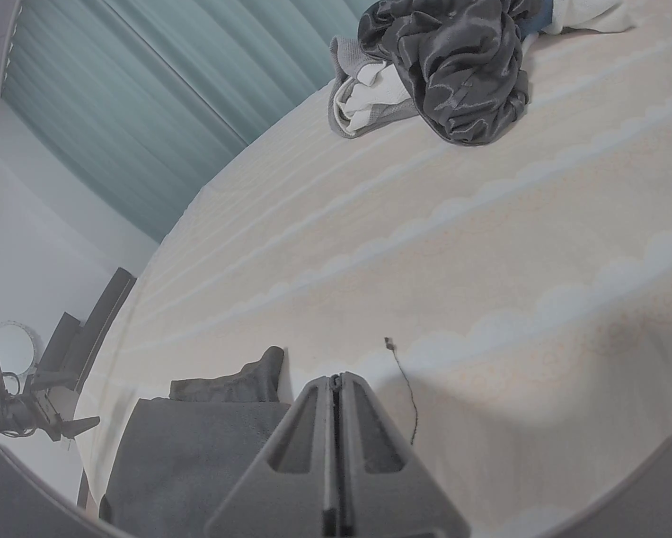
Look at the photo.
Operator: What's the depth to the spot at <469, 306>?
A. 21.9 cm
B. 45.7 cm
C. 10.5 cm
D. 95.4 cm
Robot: C.
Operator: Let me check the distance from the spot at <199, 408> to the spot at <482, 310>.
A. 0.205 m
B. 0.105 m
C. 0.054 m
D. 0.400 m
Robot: A.
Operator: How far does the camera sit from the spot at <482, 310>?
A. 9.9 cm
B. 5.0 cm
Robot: A.
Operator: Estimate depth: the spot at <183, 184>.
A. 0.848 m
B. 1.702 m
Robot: B.
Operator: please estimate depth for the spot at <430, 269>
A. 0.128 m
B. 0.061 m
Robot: A.
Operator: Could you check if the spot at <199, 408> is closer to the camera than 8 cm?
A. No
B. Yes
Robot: A.
